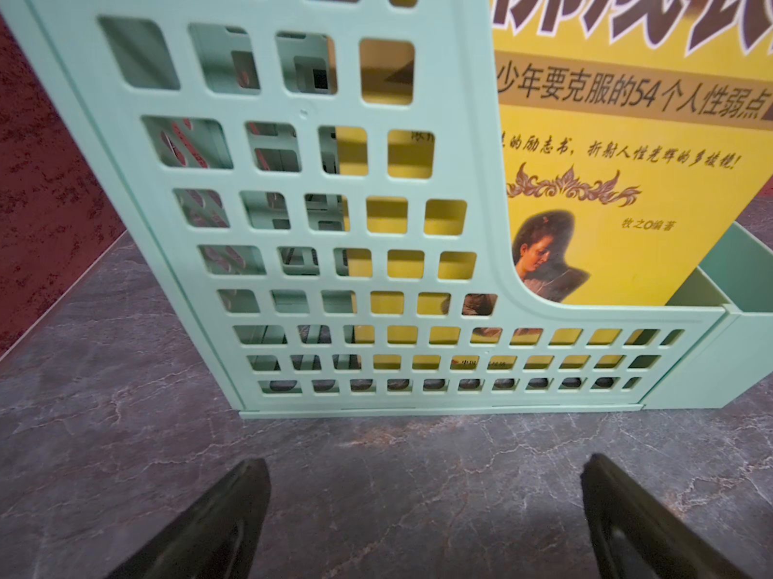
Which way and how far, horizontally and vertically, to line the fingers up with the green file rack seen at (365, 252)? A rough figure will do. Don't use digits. Two centimetres left and four centimetres up
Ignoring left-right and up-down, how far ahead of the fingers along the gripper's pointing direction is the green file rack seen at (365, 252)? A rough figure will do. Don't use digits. Six centimetres
